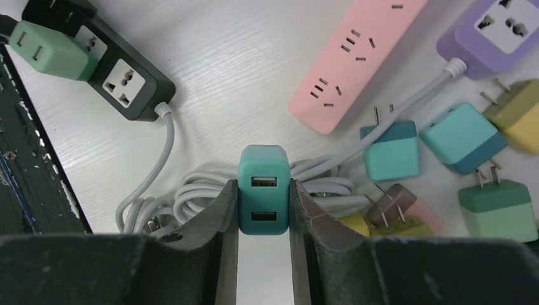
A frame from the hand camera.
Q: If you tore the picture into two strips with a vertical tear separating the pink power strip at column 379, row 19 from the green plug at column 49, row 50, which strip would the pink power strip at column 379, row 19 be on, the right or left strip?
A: right
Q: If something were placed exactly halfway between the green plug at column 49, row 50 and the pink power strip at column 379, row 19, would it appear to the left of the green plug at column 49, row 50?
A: no
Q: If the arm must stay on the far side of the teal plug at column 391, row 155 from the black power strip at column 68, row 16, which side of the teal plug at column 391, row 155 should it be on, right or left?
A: right
